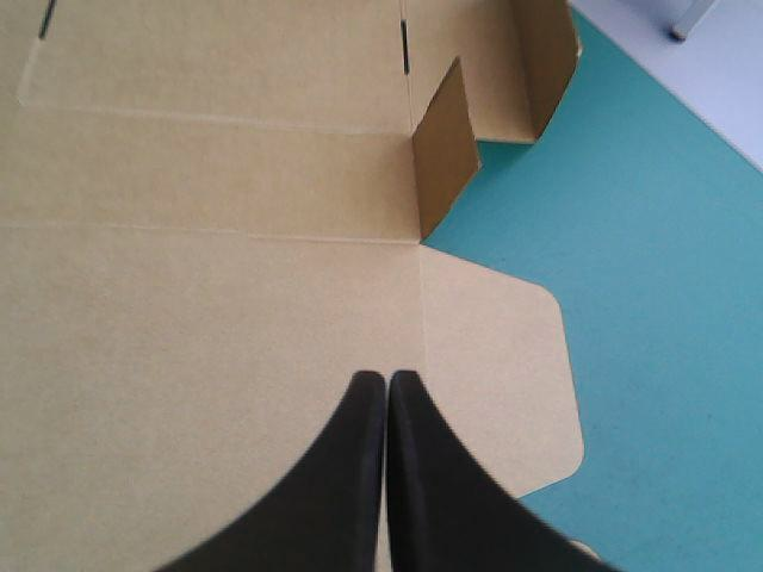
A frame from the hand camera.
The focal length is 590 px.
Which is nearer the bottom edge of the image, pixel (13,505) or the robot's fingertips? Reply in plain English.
Pixel (13,505) is closer to the bottom edge than the robot's fingertips.

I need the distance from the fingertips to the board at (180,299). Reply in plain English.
Straight-line range from the fingertips to the board at (180,299): 274 mm.

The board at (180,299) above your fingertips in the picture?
Yes.

